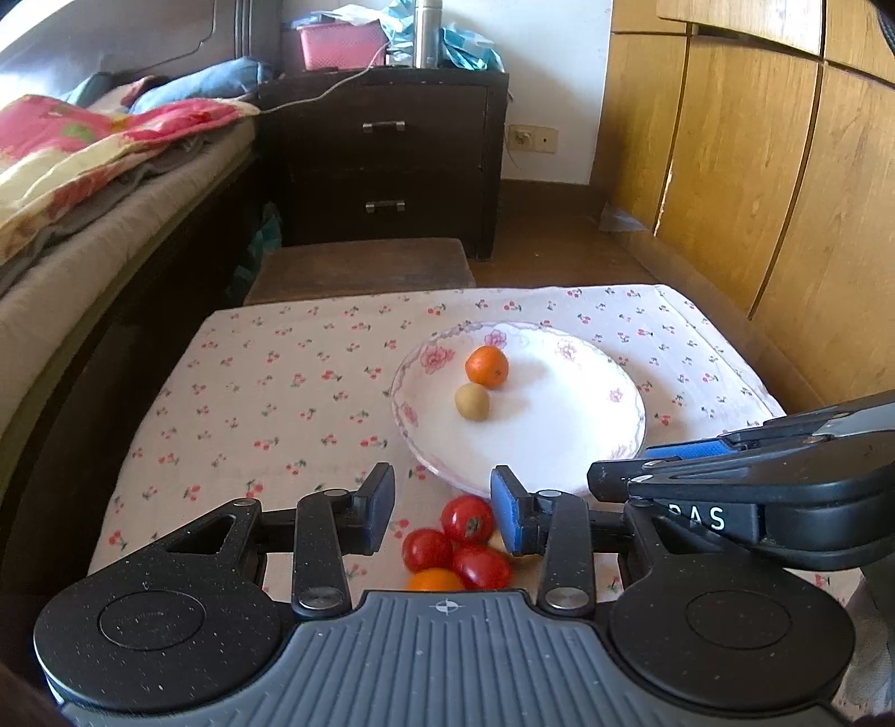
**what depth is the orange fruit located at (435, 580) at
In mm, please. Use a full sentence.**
In camera coordinates, the orange fruit located at (435, 580) has a depth of 193 mm.

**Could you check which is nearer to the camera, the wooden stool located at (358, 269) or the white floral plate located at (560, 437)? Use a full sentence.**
Depth-wise, of the wooden stool located at (358, 269) and the white floral plate located at (560, 437), the nearer is the white floral plate.

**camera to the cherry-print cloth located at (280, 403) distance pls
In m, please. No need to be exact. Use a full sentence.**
The camera is separated from the cherry-print cloth located at (280, 403) by 0.32 m.

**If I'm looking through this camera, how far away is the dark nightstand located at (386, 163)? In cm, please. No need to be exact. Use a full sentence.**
Seen from the camera, the dark nightstand located at (386, 163) lies at a depth of 86 cm.

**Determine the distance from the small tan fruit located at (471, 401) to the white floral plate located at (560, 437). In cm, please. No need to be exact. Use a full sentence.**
From the small tan fruit located at (471, 401) to the white floral plate located at (560, 437) it is 7 cm.

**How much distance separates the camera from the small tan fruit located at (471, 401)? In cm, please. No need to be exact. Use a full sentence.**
From where the picture was taken, the small tan fruit located at (471, 401) is about 30 cm away.

